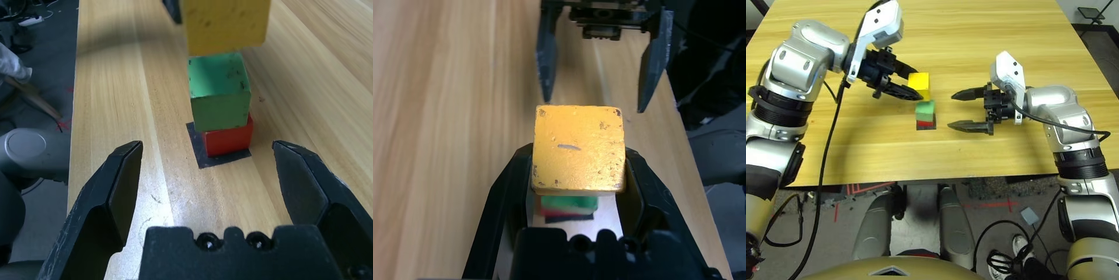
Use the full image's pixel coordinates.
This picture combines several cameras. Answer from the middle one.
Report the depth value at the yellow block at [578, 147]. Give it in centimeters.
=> 10.2 centimeters
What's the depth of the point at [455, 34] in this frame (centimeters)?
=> 32.1 centimeters
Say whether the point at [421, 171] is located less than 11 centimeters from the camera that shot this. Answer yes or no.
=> no
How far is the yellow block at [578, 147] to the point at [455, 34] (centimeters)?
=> 31.0 centimeters
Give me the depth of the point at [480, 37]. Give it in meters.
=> 0.320 meters
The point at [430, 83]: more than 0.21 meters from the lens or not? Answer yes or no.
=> yes
